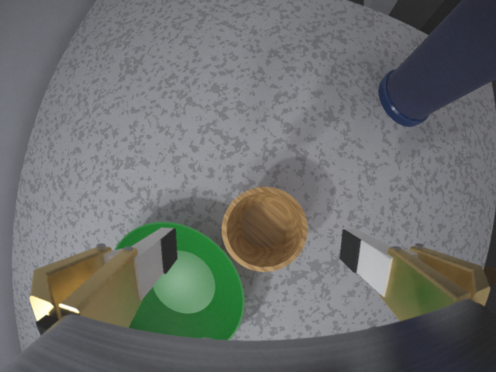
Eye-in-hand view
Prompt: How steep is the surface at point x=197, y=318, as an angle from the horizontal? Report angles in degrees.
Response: 44 degrees

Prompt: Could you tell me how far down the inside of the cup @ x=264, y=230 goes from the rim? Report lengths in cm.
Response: 6cm

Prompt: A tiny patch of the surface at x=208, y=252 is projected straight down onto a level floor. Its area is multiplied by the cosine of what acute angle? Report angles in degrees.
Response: 48 degrees

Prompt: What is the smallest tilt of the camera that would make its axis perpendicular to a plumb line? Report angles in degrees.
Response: 85 degrees

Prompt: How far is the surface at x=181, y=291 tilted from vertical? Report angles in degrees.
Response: 90 degrees

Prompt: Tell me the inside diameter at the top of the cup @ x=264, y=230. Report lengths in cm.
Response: 8cm

